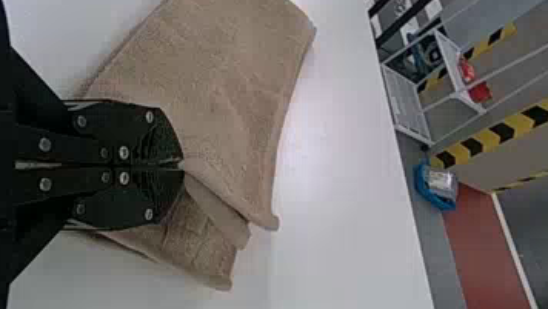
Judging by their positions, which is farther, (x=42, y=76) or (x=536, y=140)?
(x=536, y=140)

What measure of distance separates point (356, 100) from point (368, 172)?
125 millimetres

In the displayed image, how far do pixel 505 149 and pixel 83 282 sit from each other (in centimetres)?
239.0

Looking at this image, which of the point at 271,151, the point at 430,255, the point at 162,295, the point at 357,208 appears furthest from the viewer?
the point at 430,255

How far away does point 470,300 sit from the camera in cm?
180.9

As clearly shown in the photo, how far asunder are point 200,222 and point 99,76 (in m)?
0.141

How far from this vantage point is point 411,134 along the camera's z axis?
215.7 cm

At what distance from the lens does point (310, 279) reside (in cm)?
31.1

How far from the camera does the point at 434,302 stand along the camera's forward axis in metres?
1.636

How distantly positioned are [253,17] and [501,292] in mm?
2420

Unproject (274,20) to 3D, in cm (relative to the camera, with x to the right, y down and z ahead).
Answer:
(0.2, -17.5, 44.2)

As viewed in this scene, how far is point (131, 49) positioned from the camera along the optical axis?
299mm

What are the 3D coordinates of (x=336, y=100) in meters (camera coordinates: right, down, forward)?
(0.089, -0.076, 0.472)

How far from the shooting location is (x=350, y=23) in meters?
0.612

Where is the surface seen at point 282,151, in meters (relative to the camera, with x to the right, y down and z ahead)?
(0.010, -0.003, 0.368)

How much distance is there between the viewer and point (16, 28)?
0.271 meters

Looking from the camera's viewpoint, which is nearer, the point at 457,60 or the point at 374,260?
the point at 374,260

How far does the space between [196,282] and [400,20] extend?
2.395 metres

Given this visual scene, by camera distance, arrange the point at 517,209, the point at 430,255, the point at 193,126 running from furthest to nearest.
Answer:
1. the point at 517,209
2. the point at 430,255
3. the point at 193,126

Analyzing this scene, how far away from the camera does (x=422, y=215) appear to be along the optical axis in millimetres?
1932

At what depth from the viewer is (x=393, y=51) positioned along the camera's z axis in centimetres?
270.9

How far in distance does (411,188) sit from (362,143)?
5.604ft

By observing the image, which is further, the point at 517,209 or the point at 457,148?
the point at 517,209
